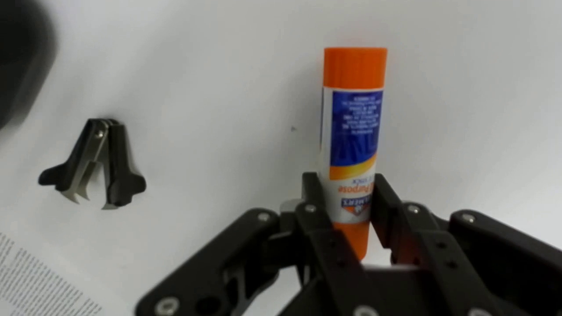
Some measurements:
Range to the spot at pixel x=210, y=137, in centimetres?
About 19.9 centimetres
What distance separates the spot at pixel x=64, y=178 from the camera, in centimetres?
About 20.0 centimetres
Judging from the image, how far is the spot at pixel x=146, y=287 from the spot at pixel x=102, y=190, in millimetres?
About 95 millimetres
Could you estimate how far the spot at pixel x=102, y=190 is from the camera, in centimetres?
About 23.1 centimetres
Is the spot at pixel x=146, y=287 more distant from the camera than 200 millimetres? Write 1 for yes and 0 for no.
1
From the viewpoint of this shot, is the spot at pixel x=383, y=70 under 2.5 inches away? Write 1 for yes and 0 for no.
0
